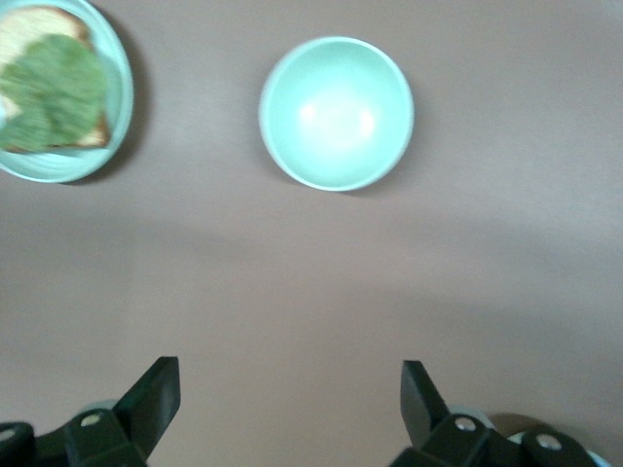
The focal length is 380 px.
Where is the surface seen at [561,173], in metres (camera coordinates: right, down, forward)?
(0.254, -0.066, 0.385)

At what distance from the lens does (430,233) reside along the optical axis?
1.334 feet

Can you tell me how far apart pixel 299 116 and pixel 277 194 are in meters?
0.086

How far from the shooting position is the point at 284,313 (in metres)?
0.436

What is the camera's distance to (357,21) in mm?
379

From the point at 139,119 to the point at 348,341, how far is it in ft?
1.120

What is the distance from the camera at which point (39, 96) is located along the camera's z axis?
0.388 meters

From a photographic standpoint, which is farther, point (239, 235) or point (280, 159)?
point (239, 235)

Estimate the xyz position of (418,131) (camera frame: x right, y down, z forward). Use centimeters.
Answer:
(10.7, -11.0, 39.0)

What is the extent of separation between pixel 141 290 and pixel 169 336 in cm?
6.5

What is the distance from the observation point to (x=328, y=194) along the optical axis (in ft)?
1.344

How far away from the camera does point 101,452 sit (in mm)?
86

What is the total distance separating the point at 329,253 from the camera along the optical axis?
0.420 metres

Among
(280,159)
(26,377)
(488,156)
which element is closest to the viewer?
(280,159)

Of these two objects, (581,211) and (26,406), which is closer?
(581,211)

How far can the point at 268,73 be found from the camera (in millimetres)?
395

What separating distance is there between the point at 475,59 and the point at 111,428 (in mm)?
417

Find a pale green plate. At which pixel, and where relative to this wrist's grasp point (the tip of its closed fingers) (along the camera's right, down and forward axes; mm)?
(115,117), offset (-202, -190, 234)
